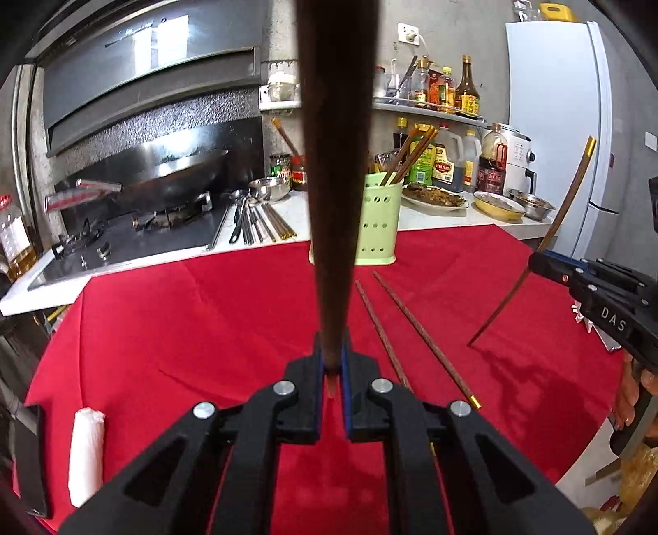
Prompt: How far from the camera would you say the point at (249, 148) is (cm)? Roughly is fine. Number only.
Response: 72

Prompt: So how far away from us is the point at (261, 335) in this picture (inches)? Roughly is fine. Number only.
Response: 11

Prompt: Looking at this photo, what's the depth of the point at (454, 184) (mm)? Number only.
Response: 821

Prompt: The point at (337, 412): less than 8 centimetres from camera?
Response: No

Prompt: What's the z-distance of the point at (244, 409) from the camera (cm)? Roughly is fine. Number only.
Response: 7

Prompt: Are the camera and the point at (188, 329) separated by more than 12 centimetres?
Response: Yes

